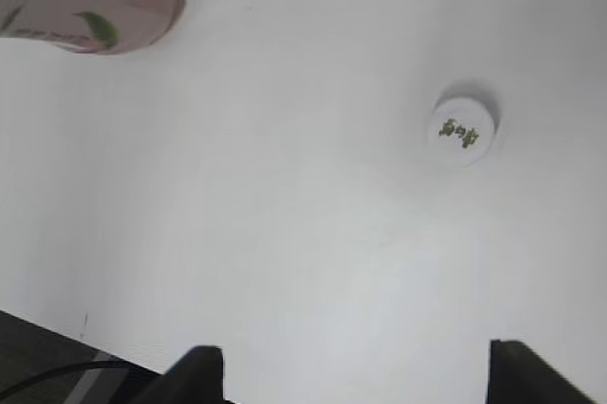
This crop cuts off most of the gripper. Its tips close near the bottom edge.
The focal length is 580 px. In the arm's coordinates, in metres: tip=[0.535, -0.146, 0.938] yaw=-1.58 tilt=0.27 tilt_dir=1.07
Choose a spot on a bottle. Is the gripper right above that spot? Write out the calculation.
Bottle: pixel (85, 26)
Where the gripper would land: (432, 220)
Gap right in the image ≈ -0.127 m
Gap up in the image ≈ 0.080 m
Image right, in the arm's axes = (cos(yaw), sin(yaw)) = (cos(-1.58), sin(-1.58)) = (-0.009, -1.000)
Image up, in the arm's axes = (-sin(yaw), cos(yaw)) = (1.000, -0.009)
Move = gap right · image right + gap up · image up = -0.127 · (-0.009, -1.000) + 0.080 · (1.000, -0.009) = (0.081, 0.126) m
Goal = tip + move = (0.535, -0.146) + (0.081, 0.126) = (0.616, -0.020) m
Distance to move = √(0.081² + 0.126²) = 0.150 m
Lined up (within 0.02 m)? 0.150 ≥ 0.02, so no
